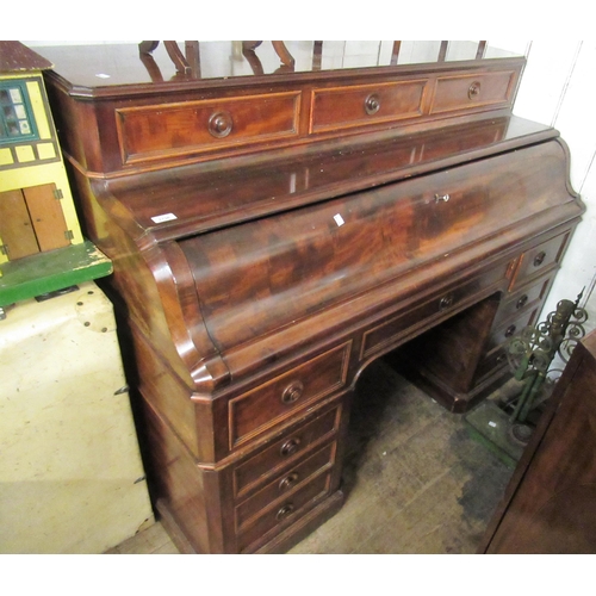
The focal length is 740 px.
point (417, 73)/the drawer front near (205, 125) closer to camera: drawer front near (205, 125)
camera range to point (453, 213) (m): 2.08
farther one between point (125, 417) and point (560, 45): point (560, 45)
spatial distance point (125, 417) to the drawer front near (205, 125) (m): 0.82
